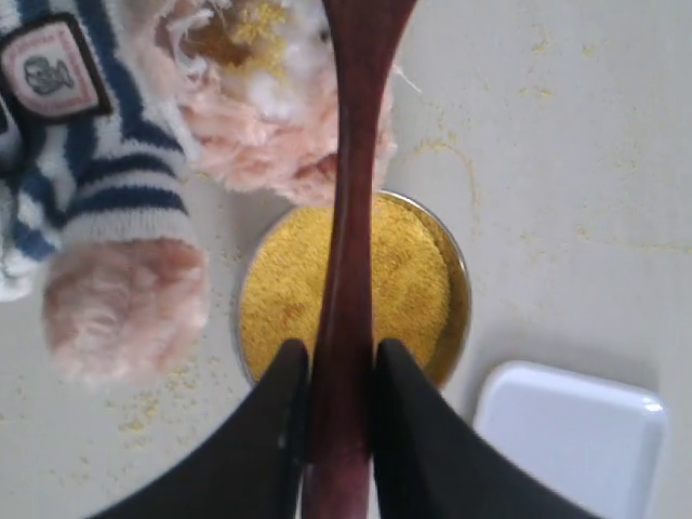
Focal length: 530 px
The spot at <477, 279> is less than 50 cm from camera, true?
Yep.
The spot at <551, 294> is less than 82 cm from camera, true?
Yep.
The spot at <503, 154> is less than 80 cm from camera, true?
Yep.
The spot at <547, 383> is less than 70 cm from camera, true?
Yep.
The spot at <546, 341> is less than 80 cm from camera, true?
Yep.
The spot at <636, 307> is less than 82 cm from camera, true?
Yep.
